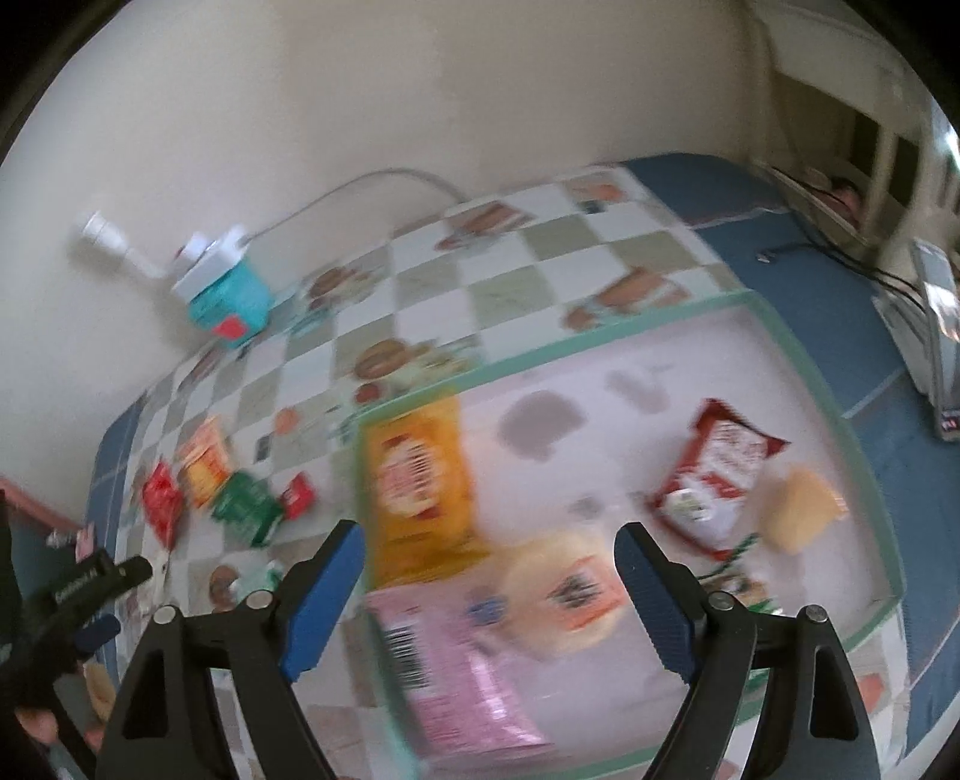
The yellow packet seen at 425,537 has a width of 5 cm.
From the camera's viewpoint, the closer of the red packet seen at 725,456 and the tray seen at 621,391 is the red packet.
